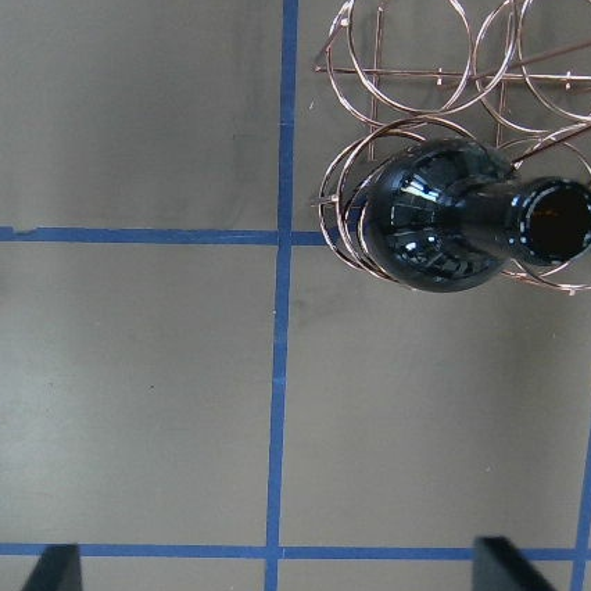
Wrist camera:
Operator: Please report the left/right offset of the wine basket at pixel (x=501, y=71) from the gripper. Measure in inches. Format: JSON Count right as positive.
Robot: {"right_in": 5.3}
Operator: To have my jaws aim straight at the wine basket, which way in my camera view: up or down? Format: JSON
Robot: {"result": "up"}
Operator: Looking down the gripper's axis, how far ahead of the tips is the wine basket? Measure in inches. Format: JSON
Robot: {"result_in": 7.7}
